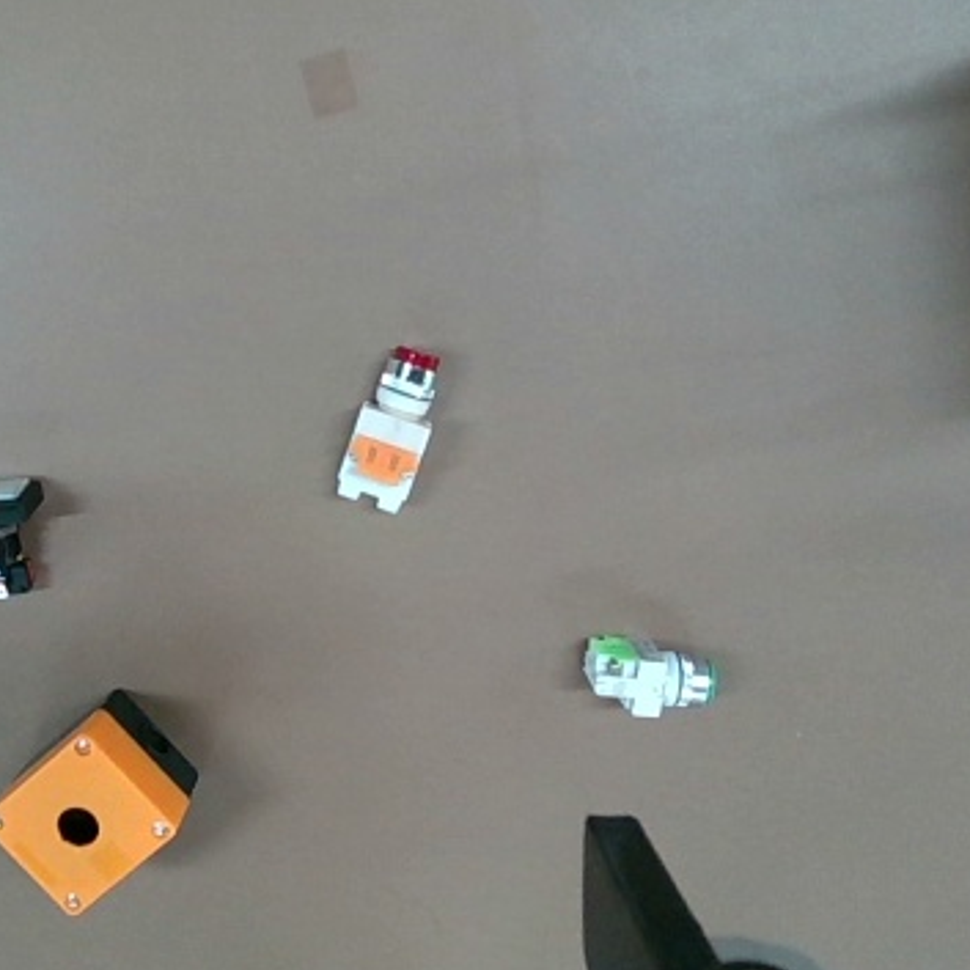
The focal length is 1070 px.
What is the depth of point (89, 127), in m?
0.547
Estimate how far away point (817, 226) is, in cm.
53.3
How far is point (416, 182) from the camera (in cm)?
54.2
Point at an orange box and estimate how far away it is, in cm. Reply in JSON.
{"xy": [100, 803], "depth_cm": 54.0}
